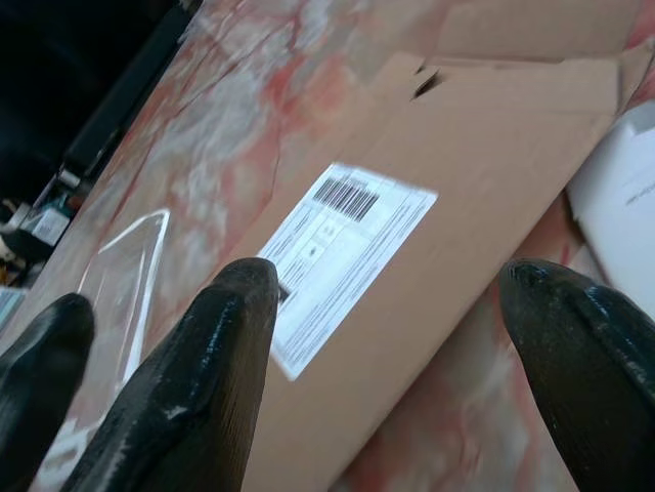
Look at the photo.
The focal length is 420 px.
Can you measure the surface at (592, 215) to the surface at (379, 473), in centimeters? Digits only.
11.1

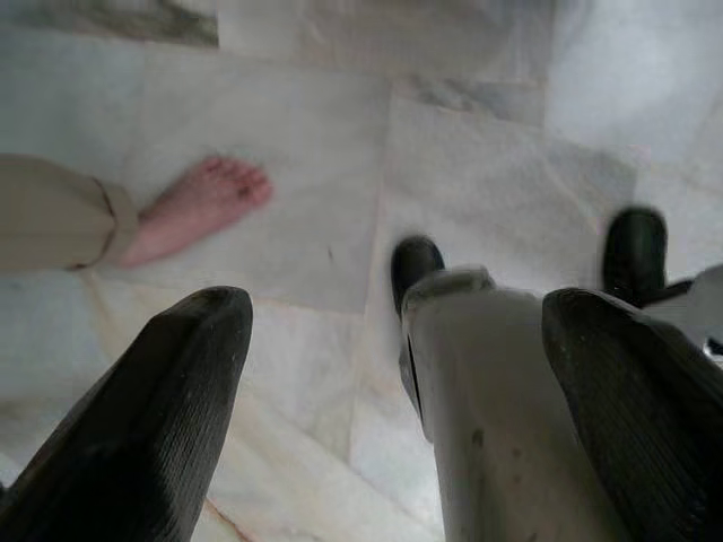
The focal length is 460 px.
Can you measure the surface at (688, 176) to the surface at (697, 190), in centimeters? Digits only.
2.2

